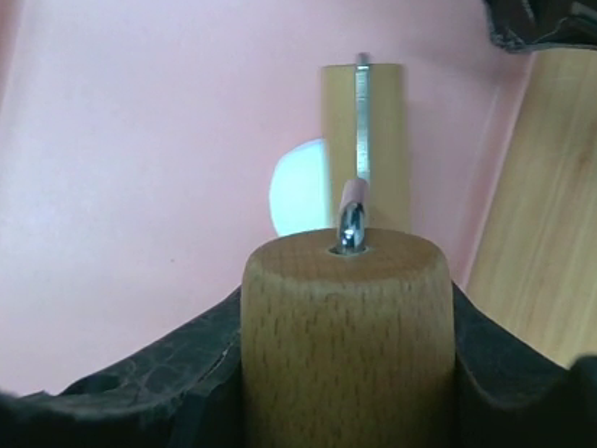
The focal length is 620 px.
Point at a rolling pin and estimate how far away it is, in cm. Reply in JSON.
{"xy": [347, 288], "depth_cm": 7.8}
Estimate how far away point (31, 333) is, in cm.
27.1
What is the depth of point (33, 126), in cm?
25.8
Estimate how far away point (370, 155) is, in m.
0.217
